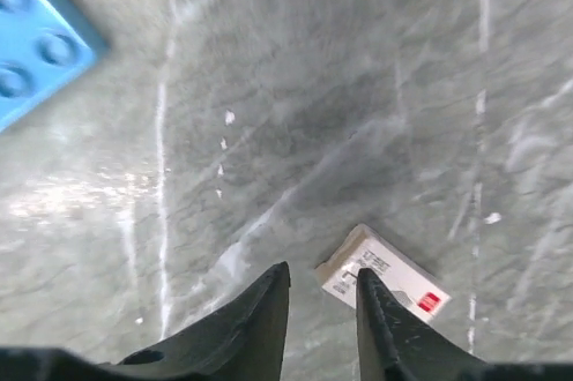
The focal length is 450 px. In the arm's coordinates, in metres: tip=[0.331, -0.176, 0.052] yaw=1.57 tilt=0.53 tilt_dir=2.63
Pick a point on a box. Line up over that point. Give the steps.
Box: at (363, 249)
Spot straight below the gripper: (297, 220)
Offset right in the image ≈ 0.024 m
Offset up in the image ≈ -0.009 m
Image right, in the arm's axes = (cos(yaw), sin(yaw)) = (cos(1.57), sin(1.57)) = (0.001, 1.000)
Image up, in the arm's axes = (-sin(yaw), cos(yaw)) = (-1.000, 0.001)
Move = offset right * image right + offset up * image up = 0.024 * (0.001, 1.000) + (-0.009) * (-1.000, 0.001) = (0.009, 0.024) m
Target = tip + move = (0.331, -0.176) + (0.009, 0.024) = (0.340, -0.152) m
Distance to move = sqrt(0.009^2 + 0.024^2) = 0.026 m
Lined up before the move (within 0.02 m)? 0.026 >= 0.02, so no
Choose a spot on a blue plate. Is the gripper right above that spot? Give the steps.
Blue plate: at (35, 42)
Spot straight below the gripper: (297, 220)
Offset right in the image ≈ -0.074 m
Offset up in the image ≈ 0.071 m
Image right, in the arm's axes = (cos(yaw), sin(yaw)) = (cos(1.57), sin(1.57)) = (0.001, 1.000)
Image up, in the arm's axes = (-sin(yaw), cos(yaw)) = (-1.000, 0.001)
Move = offset right * image right + offset up * image up = -0.074 * (0.001, 1.000) + 0.071 * (-1.000, 0.001) = (-0.071, -0.074) m
Target = tip + move = (0.331, -0.176) + (-0.071, -0.074) = (0.260, -0.250) m
Distance to move = sqrt((-0.071)^2 + (-0.074)^2) = 0.103 m
Lined up (within 0.02 m)? 0.103 >= 0.02, so no
